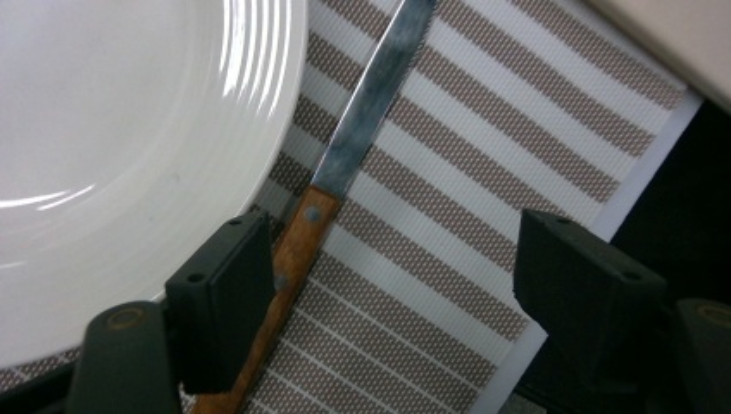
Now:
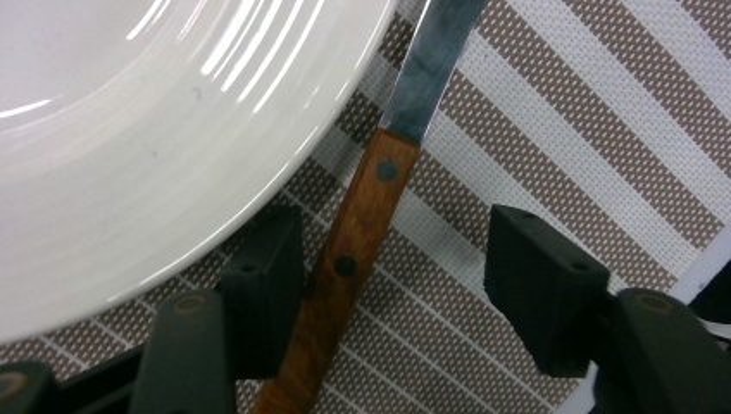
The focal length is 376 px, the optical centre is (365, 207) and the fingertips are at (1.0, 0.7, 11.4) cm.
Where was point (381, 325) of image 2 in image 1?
[330, 331]
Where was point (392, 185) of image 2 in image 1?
[316, 224]
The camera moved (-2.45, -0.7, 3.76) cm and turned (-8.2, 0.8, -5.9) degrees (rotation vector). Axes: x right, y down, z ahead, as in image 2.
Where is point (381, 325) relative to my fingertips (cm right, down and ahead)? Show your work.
Same point in image 1: (330, 331)
Lens distortion: small
Corrected for the turn = (330, 331) rotated by (8.2, -0.8, 5.9) degrees = (317, 270)
Disparity in x = 317 − 381 = -64 px
Pixels from centre = 317 − 365 = -48 px
Depth = (focal length × move right − pixels from centre × move ahead) / disparity = (376 × (-2.45) − (-48) × 3.76) / (-64) = (-921.2 − (-180.48)) / (-64) = -740.72 / (-64) = 11.6 cm
Right of the camera = (x − centre x) × depth / focal length = (381 − 365) × 11.6 / 376 = 0.5 cm
Down from the camera = (y − centre y) × depth / focal length = (325 − 207) × 11.6 / 376 = 3.6 cm
From the fingertips = (right, down, depth) − fingertips = (0.5, 3.6, 11.6) − (1.0, 0.7, 11.4) = (-0.5, 2.9, 0.2) cm
If I closed now, would that point be between the fingertips? no
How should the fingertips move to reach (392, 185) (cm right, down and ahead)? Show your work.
Same point in image 1: (316, 224)
Lens distortion: small
Corrected for the turn = (316, 224) rotated by (8.2, -0.8, 5.9) degrees = (312, 165)
Disparity in x = 312 − 392 = -80 px
Pixels from centre = 312 − 365 = -53 px
Depth = (focal length × move right − pixels from centre × move ahead) / disparity = (376 × (-2.45) − (-53) × 3.76) / (-80) = (-921.2 − (-199.28)) / (-80) = -721.92 / (-80) = 9.0 cm
Right of the camera = (x − centre x) × depth / focal length = (392 − 365) × 9.0 / 376 = 0.6 cm
Down from the camera = (y − centre y) × depth / focal length = (185 − 207) × 9.0 / 376 = -0.5 cm
From the fingertips = (right, down, depth) − fingertips = (0.6, -0.5, 9.0) − (1.0, 0.7, 11.4) = (-0.4, -1.2, -2.4) cm
If I closed now, would that point be between the fingertips? no
